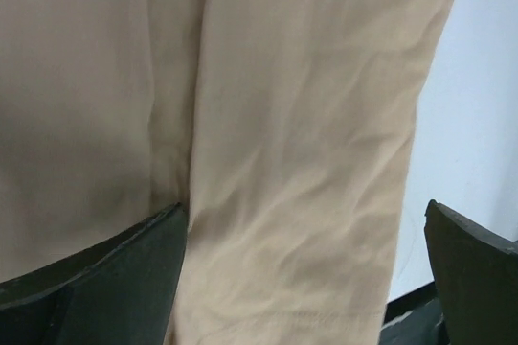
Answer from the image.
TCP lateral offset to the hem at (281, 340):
left 1.3 centimeters
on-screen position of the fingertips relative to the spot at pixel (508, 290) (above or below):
above
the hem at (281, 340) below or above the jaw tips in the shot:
below
